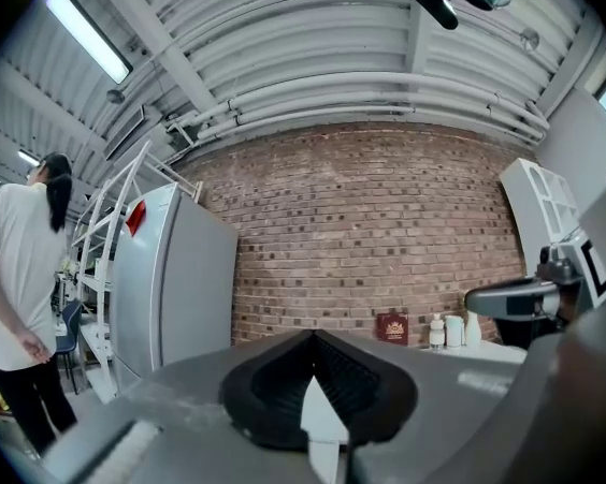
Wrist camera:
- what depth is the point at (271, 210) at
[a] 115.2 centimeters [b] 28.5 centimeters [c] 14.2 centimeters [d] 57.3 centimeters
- a
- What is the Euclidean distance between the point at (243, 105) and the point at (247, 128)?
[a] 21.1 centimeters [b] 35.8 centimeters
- a
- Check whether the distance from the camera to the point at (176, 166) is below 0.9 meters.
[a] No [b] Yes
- a
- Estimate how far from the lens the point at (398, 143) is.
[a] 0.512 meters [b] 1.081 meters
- b
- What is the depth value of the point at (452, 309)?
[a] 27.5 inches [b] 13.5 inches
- a
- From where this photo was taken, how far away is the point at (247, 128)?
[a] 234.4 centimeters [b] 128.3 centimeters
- b
